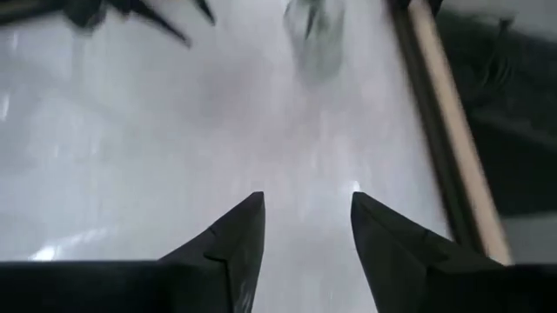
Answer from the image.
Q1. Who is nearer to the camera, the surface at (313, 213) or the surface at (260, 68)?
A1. surface at (313, 213)

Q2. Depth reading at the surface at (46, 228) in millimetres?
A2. 365

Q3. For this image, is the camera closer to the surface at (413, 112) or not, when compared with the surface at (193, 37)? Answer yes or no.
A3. Yes

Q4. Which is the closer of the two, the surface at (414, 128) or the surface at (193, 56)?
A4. surface at (414, 128)

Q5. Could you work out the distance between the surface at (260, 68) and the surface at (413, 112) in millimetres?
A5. 204

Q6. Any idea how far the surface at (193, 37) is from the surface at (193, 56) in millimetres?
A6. 35

